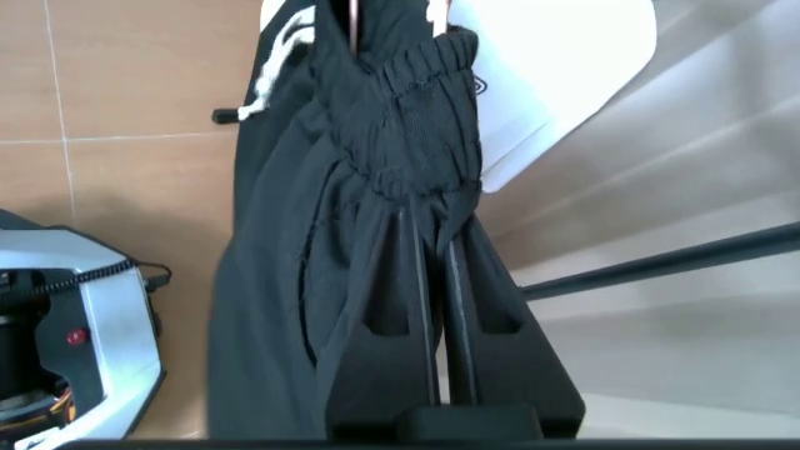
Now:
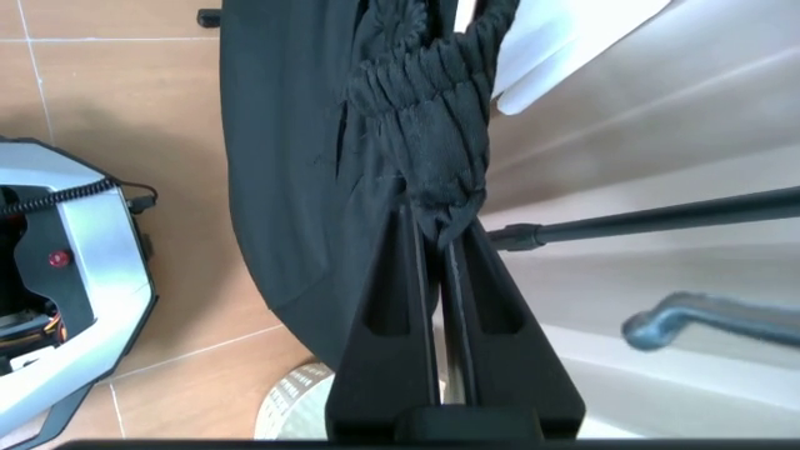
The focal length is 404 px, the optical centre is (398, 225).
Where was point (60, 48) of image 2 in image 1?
[92, 146]
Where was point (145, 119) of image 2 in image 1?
[162, 205]
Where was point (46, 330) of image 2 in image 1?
[52, 411]
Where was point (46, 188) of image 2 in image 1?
[72, 269]
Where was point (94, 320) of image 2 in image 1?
[103, 397]
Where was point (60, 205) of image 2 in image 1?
[83, 285]
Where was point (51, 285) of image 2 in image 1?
[66, 363]
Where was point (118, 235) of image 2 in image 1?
[133, 313]
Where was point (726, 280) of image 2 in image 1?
[700, 330]
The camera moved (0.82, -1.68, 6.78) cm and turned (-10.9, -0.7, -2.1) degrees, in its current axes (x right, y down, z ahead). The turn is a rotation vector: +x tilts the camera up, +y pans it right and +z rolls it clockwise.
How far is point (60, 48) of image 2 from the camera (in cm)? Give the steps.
Match in image 1: (92, 146)
Lens distortion: small
Without the rotation = (92, 146) rotated by (10.9, 0.7, 2.1) degrees = (86, 51)
Shift in x = 86 - 60 = 26 px
Pixels from centre = 86 - 398 = -312 px
Depth = (focal length × move right - pixels from centre × move ahead) / shift = (404 × 0.82 - (-312) × 6.78) / 26 = (331.28 - (-2115.36)) / 26 = 2446.64 / 26 = 94.1 cm
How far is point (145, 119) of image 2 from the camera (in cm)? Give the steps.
Match in image 1: (162, 205)
Lens distortion: small
Without the rotation = (162, 205) rotated by (10.9, 0.7, 2.1) degrees = (164, 118)
Shift in x = 164 - 145 = 19 px
Pixels from centre = 164 - 398 = -234 px
Depth = (focal length × move right - pixels from centre × move ahead) / shift = (404 × 0.82 - (-234) × 6.78) / 19 = (331.28 - (-1586.52)) / 19 = 1917.8 / 19 = 100.9 cm
